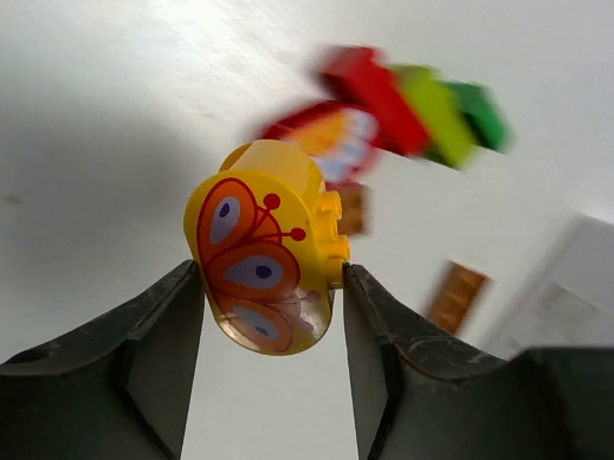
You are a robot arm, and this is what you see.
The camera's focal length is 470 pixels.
depth at the surface at column 181, row 438 (cm) ... 12
the surface at column 269, row 361 depth from viewpoint (cm) ... 31
the surface at column 181, row 438 ↔ the surface at column 128, row 361 distance (cm) ... 5
depth reading for the surface at column 298, row 326 (cm) ... 15
measured depth of the surface at column 543, row 62 (cm) ... 31
depth difference (the surface at column 611, row 137 farther than the surface at column 128, row 361) (cm) ... 29
the surface at column 424, row 23–the surface at column 269, row 361 distance (cm) ... 23
direct distance the surface at column 543, row 62–the surface at column 298, row 326 (cm) ... 27
